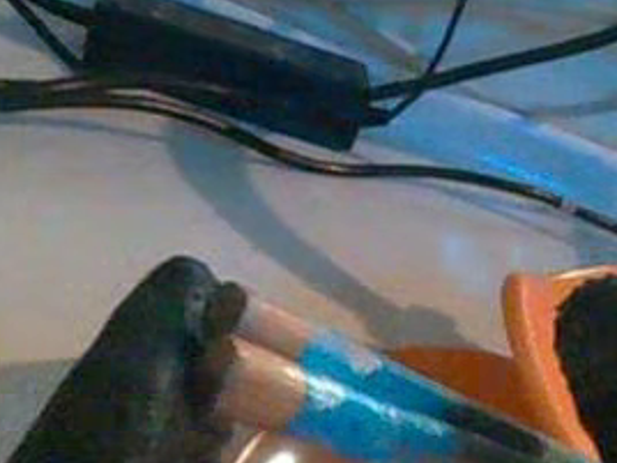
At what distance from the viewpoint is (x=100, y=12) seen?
417 mm

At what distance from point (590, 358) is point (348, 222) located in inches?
11.01

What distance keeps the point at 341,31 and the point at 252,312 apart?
1.275 feet

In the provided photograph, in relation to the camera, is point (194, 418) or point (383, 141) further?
point (383, 141)

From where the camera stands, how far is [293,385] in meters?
0.09

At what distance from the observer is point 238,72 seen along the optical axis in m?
0.43

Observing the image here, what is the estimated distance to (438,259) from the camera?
1.224 feet

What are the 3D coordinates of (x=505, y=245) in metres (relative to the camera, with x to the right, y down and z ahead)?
(0.087, 0.007, 0.407)

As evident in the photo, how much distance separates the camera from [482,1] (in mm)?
450

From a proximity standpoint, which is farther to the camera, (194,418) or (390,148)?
(390,148)

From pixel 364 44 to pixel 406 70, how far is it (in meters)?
0.02

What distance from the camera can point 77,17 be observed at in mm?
434

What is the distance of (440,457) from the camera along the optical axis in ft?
0.34

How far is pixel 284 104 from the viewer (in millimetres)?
433

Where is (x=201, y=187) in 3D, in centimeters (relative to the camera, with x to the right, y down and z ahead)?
(-4.1, -1.6, 35.7)

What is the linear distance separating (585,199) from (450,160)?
0.07 meters

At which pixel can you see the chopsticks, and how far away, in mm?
(378,411), 98 mm
